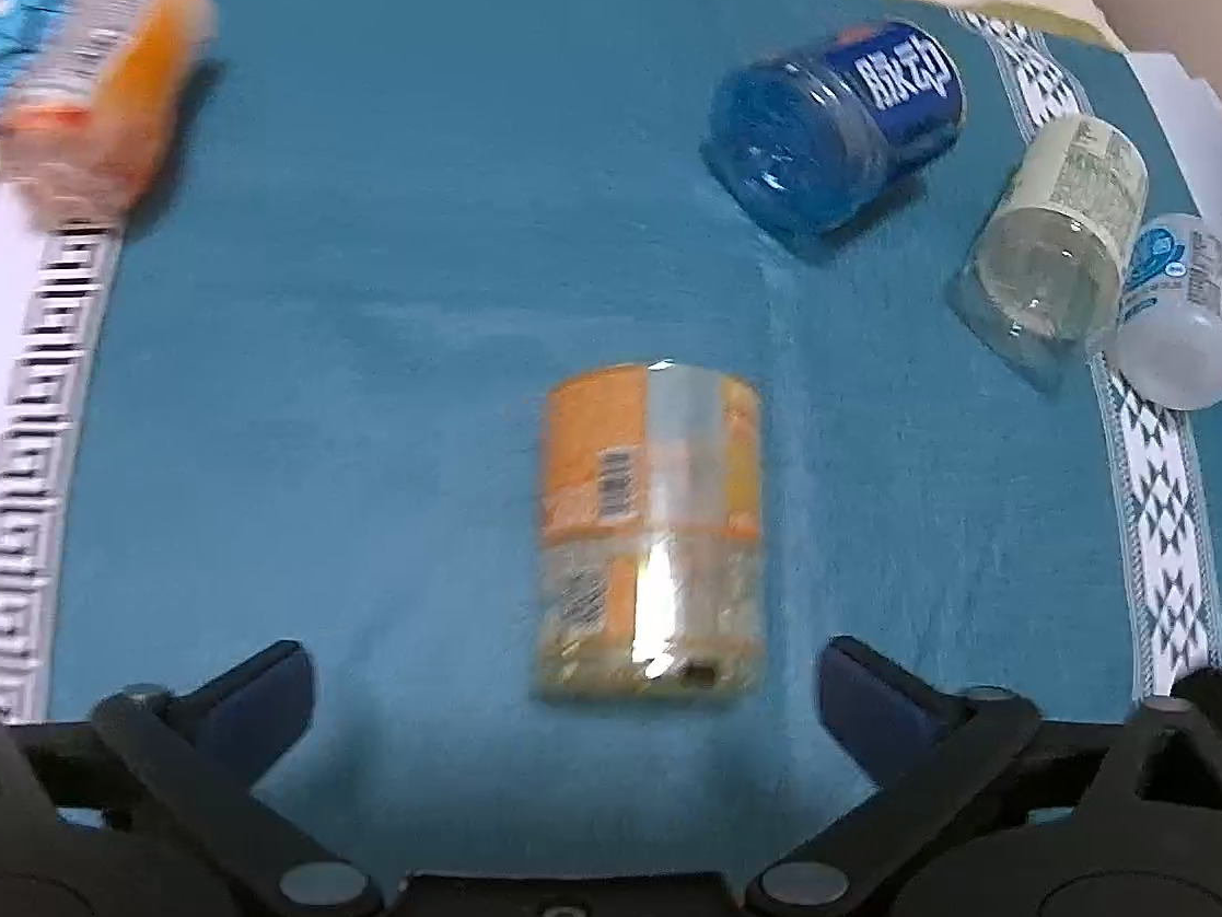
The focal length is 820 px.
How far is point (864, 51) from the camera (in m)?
0.244
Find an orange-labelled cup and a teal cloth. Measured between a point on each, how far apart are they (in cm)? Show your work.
Orange-labelled cup: at (653, 536), depth ≈ 18.5 cm
Teal cloth: at (418, 252), depth ≈ 26.0 cm
Offset in the image plane ≈ 11.0 cm
Depth offset = 26.0 − 18.5 = 7.5 cm
Distance = √(offset in the image plane² + depth offset²) = √(11.0² + 7.5²) = 13.3 cm
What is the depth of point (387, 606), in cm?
22.5
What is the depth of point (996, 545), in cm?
26.6
